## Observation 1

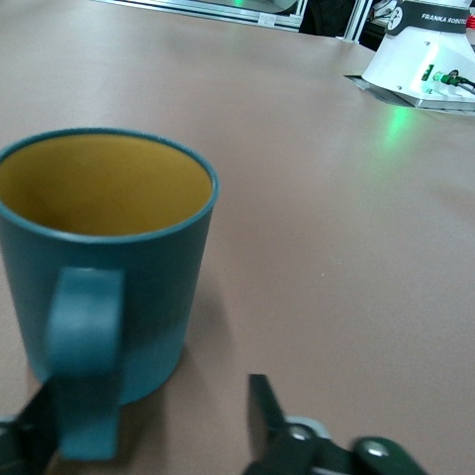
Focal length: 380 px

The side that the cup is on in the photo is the left.
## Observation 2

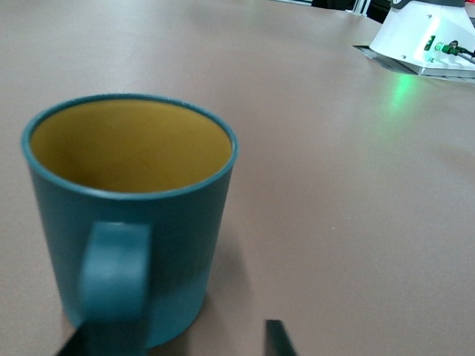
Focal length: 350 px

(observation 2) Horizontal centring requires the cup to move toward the right.
